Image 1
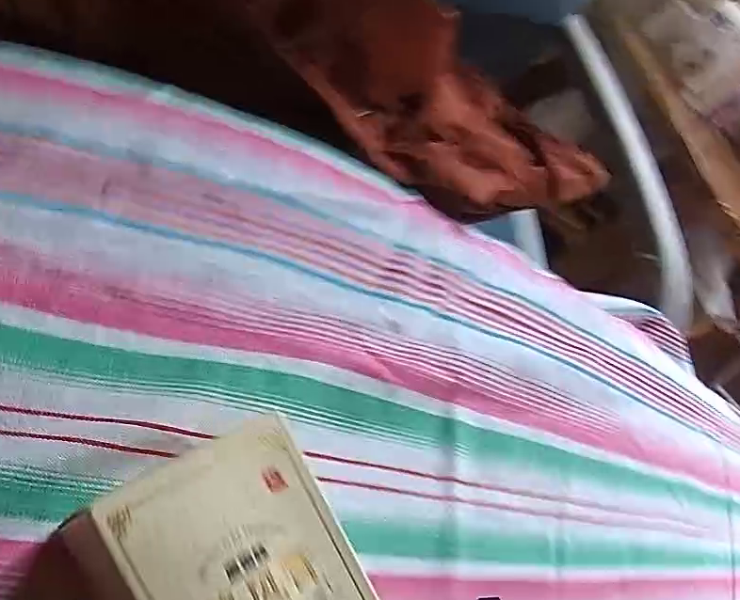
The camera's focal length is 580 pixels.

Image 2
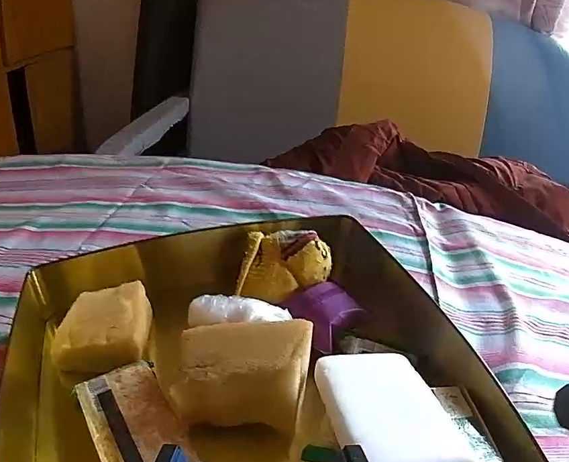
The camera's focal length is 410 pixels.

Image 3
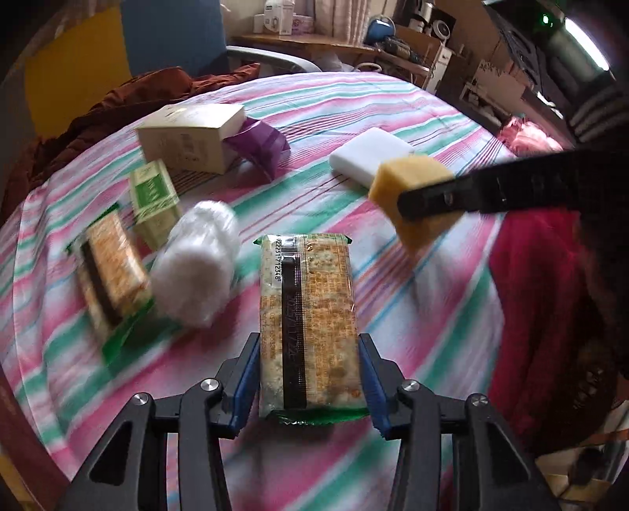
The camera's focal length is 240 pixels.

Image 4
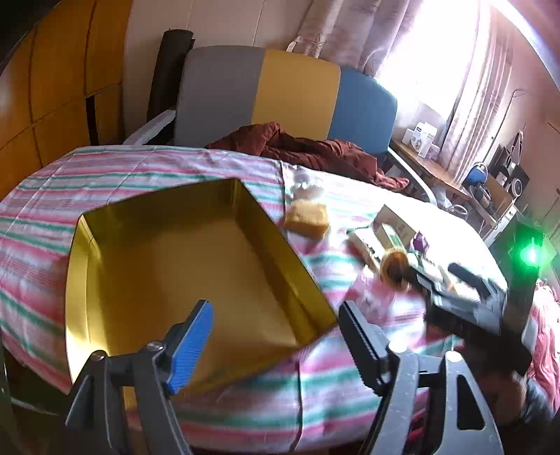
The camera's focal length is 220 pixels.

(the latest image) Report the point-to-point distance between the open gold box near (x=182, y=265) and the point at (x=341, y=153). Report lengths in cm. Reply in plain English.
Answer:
Estimated: 60.1 cm.
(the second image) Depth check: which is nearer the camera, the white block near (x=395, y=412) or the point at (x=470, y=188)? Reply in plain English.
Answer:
The white block near (x=395, y=412) is in front.
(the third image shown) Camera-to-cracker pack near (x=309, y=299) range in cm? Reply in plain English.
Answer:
12.4 cm from the camera.
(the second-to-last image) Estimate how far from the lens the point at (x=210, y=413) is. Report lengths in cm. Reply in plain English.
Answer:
It's about 6.5 cm away.
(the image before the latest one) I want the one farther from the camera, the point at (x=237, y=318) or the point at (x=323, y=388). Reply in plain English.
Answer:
The point at (x=237, y=318) is more distant.
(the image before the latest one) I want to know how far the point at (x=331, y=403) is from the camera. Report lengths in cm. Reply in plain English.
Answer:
Close to 10.1 cm.
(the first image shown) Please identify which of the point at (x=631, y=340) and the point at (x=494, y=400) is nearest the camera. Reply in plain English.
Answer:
Looks like the point at (x=494, y=400).
